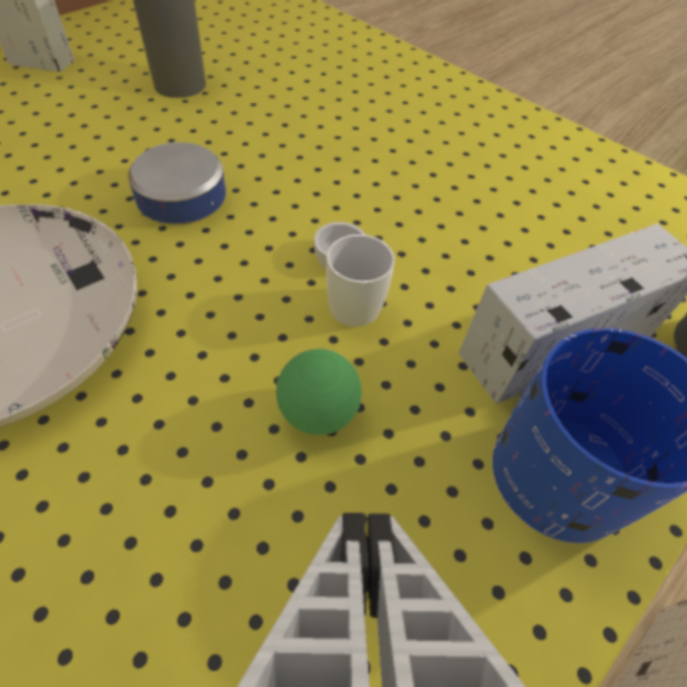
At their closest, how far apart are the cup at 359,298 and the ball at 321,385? ~5 cm
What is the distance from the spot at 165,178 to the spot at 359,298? ~22 cm
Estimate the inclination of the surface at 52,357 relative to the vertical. ~90°
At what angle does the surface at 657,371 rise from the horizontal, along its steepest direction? ~90°
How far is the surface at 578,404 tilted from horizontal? ~88°
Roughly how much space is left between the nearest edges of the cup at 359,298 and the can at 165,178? ~14 cm
